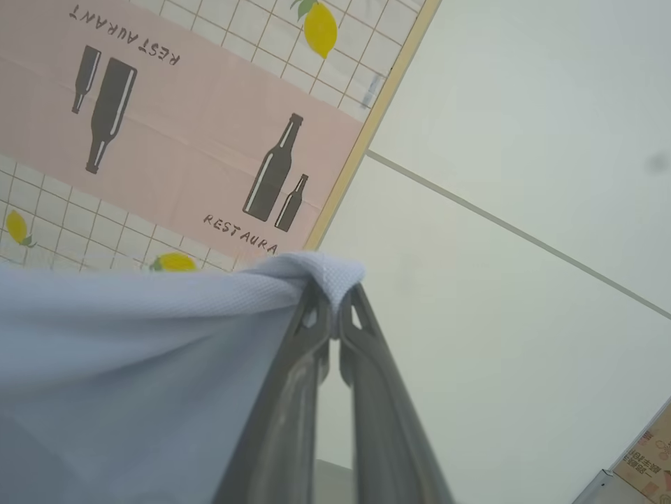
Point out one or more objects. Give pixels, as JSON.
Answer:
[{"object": "light blue garment", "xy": [85, 335]}]

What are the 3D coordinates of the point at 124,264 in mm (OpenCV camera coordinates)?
(-369, 22, 587)

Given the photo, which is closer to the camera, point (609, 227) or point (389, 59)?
point (389, 59)

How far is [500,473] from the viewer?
1.040m

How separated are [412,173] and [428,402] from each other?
61.3cm

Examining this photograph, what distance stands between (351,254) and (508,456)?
801 millimetres

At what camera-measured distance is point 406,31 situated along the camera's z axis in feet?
1.759

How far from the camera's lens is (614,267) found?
881 millimetres

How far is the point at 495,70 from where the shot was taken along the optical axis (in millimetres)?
720

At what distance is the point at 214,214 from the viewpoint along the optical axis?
58.3cm

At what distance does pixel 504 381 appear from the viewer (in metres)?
0.945

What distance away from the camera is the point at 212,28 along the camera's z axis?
507 mm

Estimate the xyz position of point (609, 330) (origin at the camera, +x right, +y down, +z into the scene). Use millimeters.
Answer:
(738, 212, 931)

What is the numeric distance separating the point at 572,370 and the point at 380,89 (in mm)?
917

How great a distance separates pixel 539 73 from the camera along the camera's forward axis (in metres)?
0.731

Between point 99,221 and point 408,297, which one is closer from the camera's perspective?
point 99,221

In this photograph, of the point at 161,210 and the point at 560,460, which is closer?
the point at 161,210

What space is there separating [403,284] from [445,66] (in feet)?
1.583
